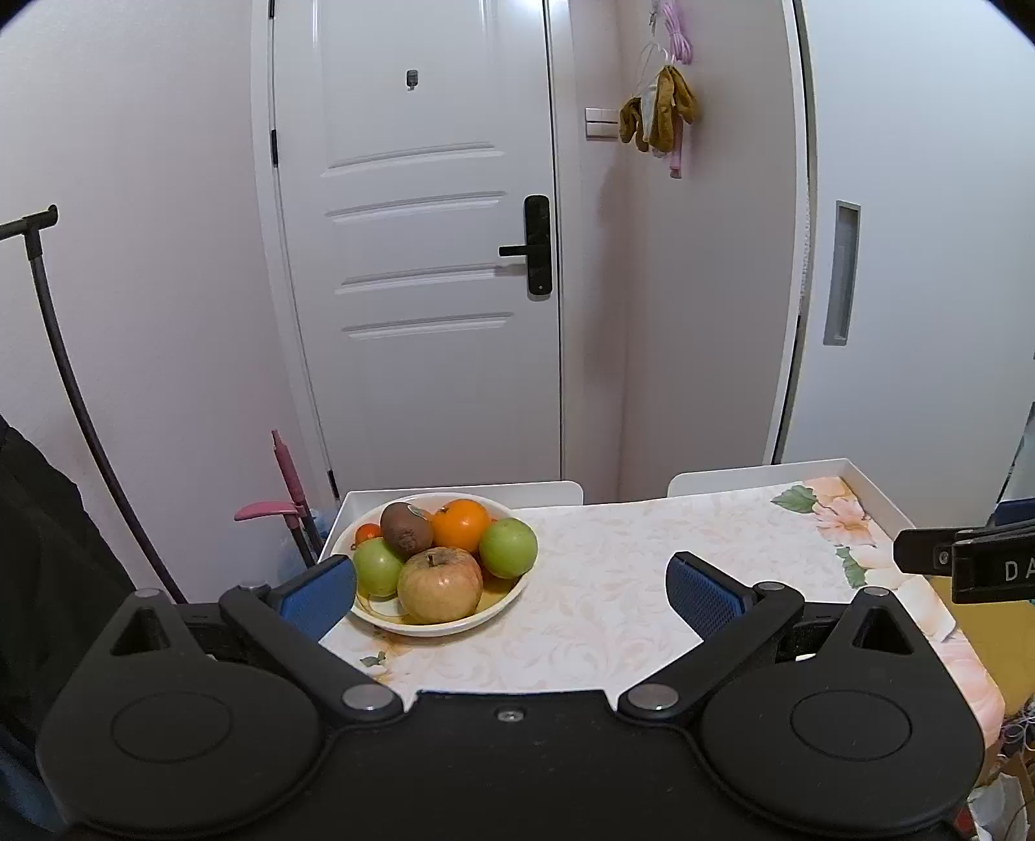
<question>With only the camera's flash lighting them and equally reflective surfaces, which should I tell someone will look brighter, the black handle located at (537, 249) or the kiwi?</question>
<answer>The kiwi.</answer>
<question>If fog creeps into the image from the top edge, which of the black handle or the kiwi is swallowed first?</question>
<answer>The black handle.</answer>
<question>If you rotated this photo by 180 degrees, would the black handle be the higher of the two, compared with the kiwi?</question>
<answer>No.</answer>
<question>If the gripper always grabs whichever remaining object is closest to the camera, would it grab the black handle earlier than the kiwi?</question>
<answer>No.</answer>
